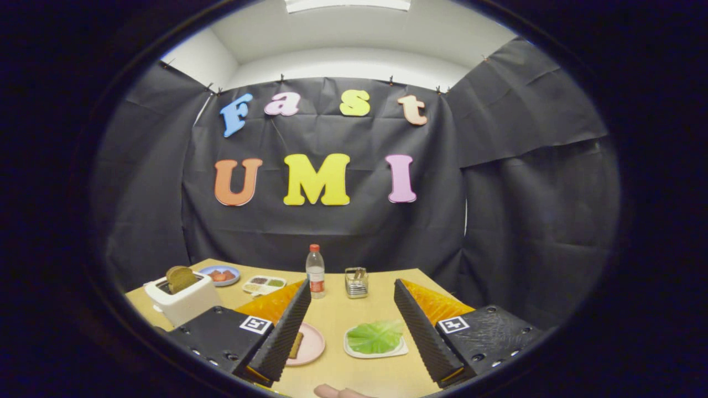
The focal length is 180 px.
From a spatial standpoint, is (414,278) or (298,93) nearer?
(414,278)

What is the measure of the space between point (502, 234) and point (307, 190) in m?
1.049

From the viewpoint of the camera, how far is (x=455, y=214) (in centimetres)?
95.9

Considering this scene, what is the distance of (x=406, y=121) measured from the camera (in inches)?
39.57

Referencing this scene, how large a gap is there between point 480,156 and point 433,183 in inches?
13.93

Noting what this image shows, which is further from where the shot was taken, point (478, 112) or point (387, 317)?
point (478, 112)

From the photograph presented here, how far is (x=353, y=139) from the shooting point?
96.9 centimetres

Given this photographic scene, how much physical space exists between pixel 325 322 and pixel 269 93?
145.3cm

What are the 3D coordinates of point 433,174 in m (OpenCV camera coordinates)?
(0.447, -0.192, 0.990)

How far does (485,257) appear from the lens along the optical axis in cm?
72.9

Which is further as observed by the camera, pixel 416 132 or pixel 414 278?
pixel 416 132

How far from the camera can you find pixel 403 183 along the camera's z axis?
978 millimetres

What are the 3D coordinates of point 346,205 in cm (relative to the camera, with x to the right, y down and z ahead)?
(-6.7, 1.8, 95.1)

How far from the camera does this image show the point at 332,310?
0.464 metres

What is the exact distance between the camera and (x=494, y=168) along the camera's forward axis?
71.5 cm

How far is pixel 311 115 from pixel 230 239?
96.4cm

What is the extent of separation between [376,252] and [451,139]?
94.6 centimetres

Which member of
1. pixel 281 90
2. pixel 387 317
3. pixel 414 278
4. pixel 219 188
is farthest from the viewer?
pixel 281 90

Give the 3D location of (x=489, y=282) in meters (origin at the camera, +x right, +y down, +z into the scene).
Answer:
(0.688, 0.481, 0.653)

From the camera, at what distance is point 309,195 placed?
0.925 metres

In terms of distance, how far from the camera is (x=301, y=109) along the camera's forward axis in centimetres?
92.1

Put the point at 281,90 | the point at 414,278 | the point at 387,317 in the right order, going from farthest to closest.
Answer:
the point at 281,90, the point at 414,278, the point at 387,317

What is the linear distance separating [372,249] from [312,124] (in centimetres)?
89.3
